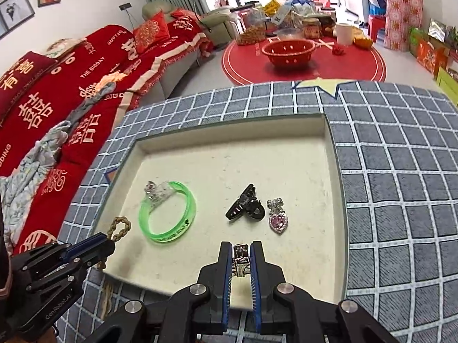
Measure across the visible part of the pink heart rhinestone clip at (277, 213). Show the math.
Actual span ≈ 3.5 cm
Edges: (276, 198), (280, 234)
Span in pixels = √((280 − 276)² + (234 − 198)²) = 36 px
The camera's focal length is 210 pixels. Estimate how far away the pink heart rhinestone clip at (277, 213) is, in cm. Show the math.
Depth = focal length × actual span / span in pixels = 210 × 3.5 / 36 = 20.4 cm
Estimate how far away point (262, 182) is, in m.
0.233
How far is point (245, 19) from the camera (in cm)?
92.9
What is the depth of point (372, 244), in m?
0.165
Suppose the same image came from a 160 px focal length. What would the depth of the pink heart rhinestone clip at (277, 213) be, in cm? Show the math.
Depth = focal length × actual span / span in pixels = 160 × 3.5 / 36 = 15.6 cm
